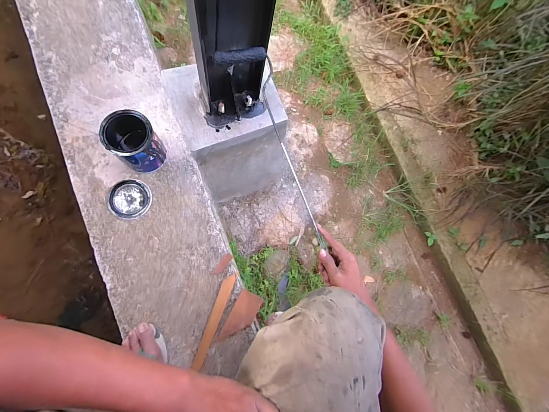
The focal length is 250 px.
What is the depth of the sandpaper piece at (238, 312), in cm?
64.2
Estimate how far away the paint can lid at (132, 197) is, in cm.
65.5
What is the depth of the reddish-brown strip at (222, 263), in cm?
65.1
